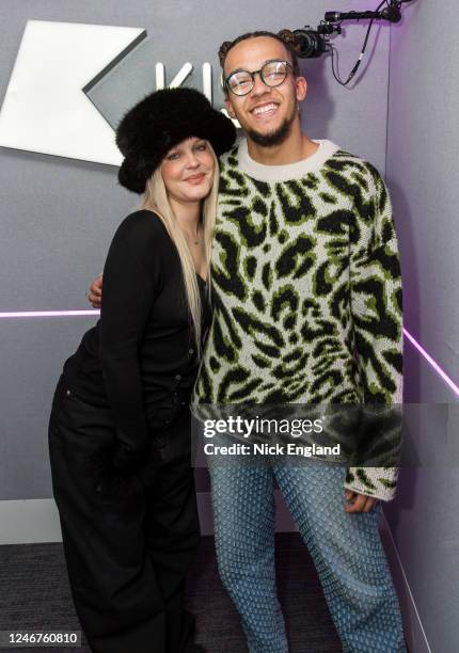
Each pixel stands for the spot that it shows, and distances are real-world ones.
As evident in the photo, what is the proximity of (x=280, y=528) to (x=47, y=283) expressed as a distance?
1.40 meters

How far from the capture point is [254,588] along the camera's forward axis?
5.80 feet

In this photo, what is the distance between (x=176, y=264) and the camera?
1.60m

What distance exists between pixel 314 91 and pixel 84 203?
3.04 ft

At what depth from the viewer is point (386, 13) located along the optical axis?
2.04m

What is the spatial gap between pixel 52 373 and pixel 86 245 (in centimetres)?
54

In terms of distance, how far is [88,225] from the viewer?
7.98ft

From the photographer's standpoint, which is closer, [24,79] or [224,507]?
[224,507]

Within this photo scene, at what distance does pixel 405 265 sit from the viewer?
2.09 m

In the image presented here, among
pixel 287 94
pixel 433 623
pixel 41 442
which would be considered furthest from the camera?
pixel 41 442

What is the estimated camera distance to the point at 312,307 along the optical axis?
157 cm

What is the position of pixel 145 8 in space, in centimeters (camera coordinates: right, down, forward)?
(-29, -110, 225)

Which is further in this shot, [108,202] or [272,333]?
[108,202]

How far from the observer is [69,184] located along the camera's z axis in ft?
7.86

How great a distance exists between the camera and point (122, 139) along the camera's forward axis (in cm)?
163

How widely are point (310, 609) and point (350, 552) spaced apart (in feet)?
2.70

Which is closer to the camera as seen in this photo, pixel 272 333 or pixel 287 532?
pixel 272 333

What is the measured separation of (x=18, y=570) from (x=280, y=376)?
5.18ft

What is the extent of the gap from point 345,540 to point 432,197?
3.03 feet

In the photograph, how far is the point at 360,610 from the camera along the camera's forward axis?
5.19ft

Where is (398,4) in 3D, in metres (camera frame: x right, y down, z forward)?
(0.52, -1.00, 2.02)

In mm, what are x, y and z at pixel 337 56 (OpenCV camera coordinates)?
(379, -946, 2275)

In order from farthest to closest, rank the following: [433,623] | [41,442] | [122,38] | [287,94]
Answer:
1. [41,442]
2. [122,38]
3. [433,623]
4. [287,94]
